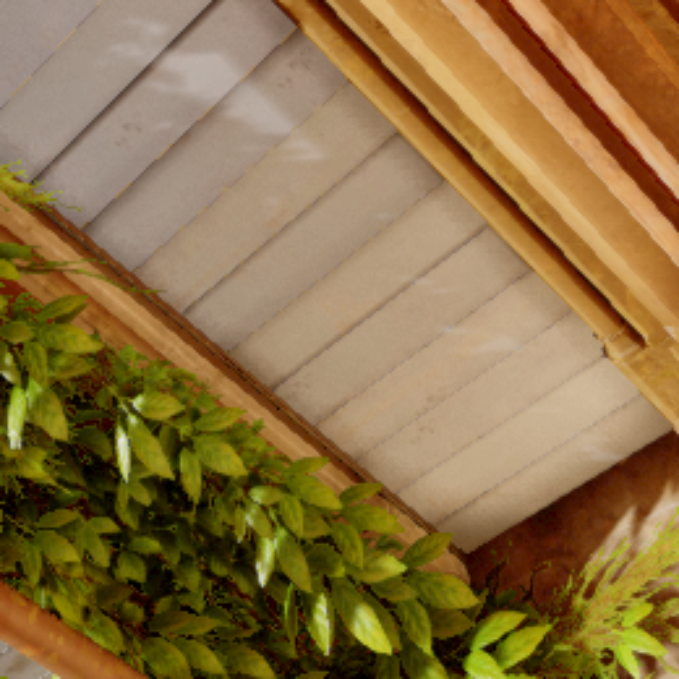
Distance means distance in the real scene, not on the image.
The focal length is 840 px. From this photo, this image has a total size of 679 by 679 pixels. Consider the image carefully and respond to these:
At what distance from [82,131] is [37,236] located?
0.44 meters

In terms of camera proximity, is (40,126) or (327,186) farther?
(327,186)

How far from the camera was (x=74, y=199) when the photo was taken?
3.09 metres

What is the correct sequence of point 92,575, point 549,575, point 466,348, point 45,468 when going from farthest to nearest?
point 549,575 → point 466,348 → point 92,575 → point 45,468

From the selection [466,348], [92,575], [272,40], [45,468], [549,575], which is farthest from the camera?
[549,575]

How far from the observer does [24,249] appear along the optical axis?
2858 millimetres

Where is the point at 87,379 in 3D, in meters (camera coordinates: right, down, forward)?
(-0.97, 0.15, 3.14)

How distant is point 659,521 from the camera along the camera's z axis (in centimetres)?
392

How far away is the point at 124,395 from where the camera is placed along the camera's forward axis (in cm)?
320

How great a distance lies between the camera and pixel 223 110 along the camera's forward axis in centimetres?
296

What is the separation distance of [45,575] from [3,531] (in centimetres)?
24

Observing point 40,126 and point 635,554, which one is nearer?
point 40,126

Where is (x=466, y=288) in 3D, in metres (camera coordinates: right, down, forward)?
(0.48, -0.23, 3.56)

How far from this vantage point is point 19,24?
8.74ft

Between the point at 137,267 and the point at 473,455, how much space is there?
1.77 meters

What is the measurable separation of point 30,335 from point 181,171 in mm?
831

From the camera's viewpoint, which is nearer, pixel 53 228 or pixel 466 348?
pixel 53 228

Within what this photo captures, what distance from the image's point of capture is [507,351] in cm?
377

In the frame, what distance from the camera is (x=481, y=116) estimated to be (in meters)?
2.88

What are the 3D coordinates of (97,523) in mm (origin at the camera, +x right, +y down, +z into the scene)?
(-960, 703, 3325)

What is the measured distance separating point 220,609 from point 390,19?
2490 millimetres

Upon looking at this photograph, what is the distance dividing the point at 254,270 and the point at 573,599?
1892mm

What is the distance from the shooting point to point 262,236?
329 cm
